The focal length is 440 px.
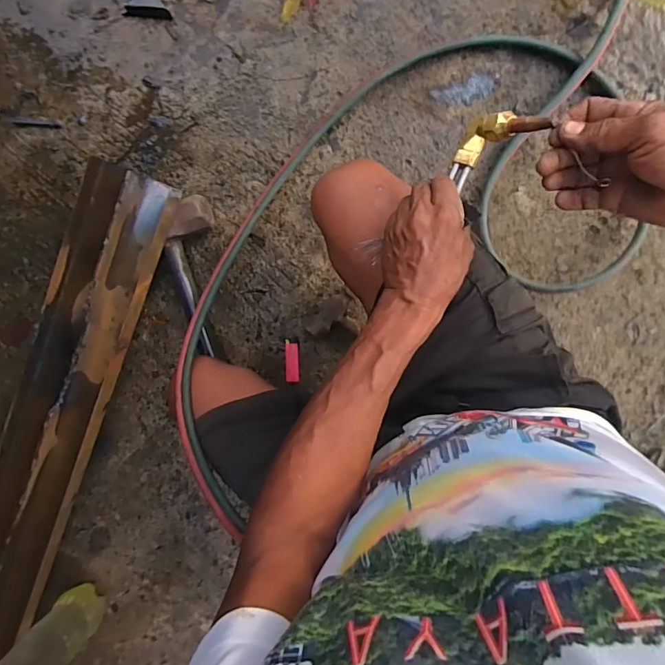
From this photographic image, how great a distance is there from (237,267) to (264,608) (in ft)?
1.806

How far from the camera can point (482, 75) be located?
68.2cm

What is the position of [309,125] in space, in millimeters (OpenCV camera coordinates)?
(-40, -344, 709)

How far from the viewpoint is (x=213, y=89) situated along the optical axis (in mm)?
713

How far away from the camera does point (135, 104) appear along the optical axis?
72.5 centimetres

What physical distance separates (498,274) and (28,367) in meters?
0.742

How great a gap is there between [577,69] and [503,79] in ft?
0.323

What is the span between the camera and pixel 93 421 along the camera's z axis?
0.708m

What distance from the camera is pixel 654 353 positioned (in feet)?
2.431

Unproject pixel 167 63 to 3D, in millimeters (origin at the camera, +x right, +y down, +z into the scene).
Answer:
(-284, -461, 712)

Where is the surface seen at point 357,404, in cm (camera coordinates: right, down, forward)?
(1.9, 6.1, 38.6)

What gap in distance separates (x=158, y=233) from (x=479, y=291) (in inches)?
18.95

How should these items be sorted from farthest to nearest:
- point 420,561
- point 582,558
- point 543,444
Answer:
point 543,444
point 420,561
point 582,558

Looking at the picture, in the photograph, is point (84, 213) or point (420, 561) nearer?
point (420, 561)

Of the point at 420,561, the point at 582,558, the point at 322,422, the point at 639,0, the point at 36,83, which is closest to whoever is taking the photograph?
the point at 582,558

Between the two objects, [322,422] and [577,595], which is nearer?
[577,595]

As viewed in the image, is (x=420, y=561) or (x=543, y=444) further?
(x=543, y=444)

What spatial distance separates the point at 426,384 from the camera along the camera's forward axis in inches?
19.35

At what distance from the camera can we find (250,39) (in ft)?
2.297

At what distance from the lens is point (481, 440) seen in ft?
1.181

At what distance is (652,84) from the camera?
26.30 inches

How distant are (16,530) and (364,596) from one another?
29.66 inches

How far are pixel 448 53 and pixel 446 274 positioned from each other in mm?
475
